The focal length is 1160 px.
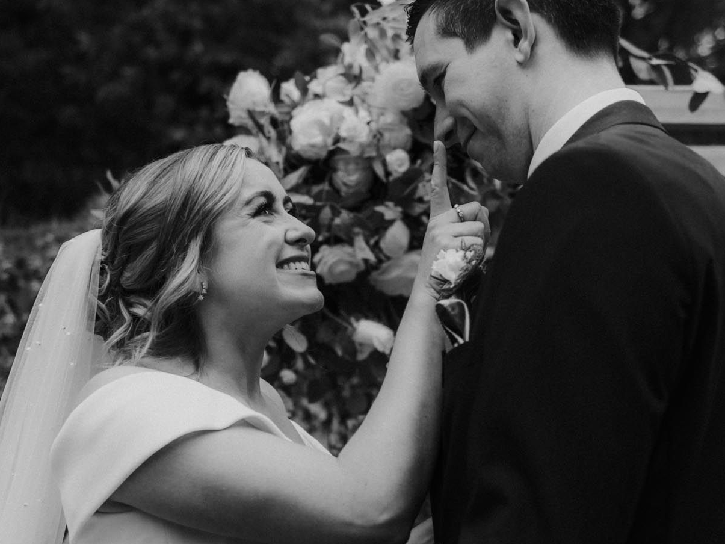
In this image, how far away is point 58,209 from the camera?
1091cm

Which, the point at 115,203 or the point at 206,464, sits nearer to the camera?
the point at 206,464

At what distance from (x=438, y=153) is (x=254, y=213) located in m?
0.44

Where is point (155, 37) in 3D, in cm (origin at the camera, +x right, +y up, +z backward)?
(-179, 203, -1012)

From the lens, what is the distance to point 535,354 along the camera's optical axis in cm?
159

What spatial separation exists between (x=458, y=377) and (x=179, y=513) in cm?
58

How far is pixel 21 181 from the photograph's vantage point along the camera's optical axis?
36.3ft

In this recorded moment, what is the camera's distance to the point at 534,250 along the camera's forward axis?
1.64 meters

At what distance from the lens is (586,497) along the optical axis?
155 centimetres

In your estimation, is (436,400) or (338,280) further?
(338,280)

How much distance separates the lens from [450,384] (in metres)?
2.07

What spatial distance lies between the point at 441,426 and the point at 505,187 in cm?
125

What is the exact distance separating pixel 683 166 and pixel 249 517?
96 cm

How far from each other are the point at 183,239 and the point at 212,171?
6.7 inches

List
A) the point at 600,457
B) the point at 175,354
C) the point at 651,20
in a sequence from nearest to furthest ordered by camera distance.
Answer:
the point at 600,457
the point at 175,354
the point at 651,20

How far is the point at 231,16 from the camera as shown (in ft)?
33.1

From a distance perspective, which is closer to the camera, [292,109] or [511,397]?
[511,397]

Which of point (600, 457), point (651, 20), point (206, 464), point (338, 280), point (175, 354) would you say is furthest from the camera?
point (651, 20)

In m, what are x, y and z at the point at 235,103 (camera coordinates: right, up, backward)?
(-0.35, 0.47, -3.23)

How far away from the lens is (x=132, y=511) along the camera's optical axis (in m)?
2.20

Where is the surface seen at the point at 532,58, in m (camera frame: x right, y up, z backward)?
(0.29, 0.36, -1.96)

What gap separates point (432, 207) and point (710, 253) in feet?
2.74

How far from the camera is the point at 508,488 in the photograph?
1.57 m
